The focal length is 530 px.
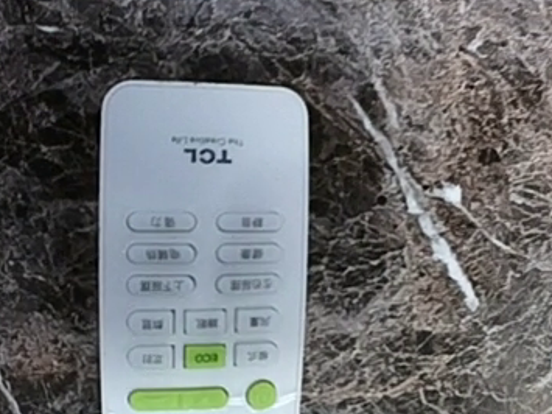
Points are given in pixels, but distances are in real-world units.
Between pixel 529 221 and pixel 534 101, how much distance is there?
0.04m

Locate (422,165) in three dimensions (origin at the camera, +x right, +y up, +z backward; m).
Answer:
(0.048, 0.013, -0.172)

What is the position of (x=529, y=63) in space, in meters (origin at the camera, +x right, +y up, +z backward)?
(0.099, 0.053, -0.186)

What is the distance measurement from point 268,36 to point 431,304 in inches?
4.00

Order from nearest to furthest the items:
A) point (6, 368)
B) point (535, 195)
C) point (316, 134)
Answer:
point (6, 368)
point (316, 134)
point (535, 195)

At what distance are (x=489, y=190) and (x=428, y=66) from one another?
0.158 feet

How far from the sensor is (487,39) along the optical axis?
0.18 metres

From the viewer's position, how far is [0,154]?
134 mm

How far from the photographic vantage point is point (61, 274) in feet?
0.46

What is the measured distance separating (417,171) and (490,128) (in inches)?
1.41

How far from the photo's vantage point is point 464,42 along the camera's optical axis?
0.579 ft

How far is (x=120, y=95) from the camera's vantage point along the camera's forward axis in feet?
0.42

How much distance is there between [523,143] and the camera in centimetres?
18.5

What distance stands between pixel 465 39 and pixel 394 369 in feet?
0.38

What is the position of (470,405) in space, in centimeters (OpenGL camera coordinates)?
(7.4, -7.3, -18.1)

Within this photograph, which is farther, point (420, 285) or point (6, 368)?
point (420, 285)

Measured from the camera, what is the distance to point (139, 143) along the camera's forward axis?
0.423 feet

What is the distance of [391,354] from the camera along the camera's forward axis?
17.0 centimetres

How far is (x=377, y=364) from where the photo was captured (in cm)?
16.9

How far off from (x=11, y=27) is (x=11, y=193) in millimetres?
48

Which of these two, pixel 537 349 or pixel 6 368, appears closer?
pixel 6 368

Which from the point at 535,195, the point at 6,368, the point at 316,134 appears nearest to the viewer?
the point at 6,368

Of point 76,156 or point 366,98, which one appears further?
point 366,98
